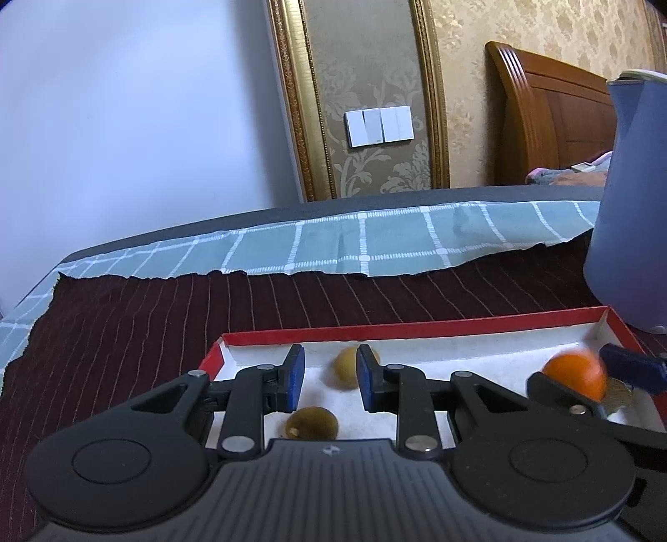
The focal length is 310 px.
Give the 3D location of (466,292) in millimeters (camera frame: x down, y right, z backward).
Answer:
(15, 128, -273)

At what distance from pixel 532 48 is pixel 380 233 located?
1.026 metres

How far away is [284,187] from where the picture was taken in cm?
80.9

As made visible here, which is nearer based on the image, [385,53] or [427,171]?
[385,53]

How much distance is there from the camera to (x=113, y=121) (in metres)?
0.599

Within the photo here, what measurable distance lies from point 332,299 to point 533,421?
0.242 m

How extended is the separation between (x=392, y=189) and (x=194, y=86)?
0.584 m

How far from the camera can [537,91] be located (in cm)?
69.0

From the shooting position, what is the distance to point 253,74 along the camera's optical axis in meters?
0.638

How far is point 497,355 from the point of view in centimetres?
20.3

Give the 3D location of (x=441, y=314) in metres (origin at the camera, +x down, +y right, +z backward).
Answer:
(0.032, 0.095, -0.256)

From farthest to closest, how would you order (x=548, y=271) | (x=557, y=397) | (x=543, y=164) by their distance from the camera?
1. (x=543, y=164)
2. (x=548, y=271)
3. (x=557, y=397)

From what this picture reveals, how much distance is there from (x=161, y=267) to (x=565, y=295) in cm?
52.2

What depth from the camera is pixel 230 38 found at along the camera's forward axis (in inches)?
22.64

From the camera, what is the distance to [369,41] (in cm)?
58.6

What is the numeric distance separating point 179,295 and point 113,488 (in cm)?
33.3

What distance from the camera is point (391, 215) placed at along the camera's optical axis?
1.417 ft

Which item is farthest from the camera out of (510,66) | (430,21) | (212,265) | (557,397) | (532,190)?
(510,66)

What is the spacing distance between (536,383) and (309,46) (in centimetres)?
73.2

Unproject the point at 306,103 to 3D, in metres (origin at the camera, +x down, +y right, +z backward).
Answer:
(-0.387, -0.052, -0.620)

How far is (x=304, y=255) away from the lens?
387 millimetres

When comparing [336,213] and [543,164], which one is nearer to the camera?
[336,213]

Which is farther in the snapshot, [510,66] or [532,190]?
[510,66]
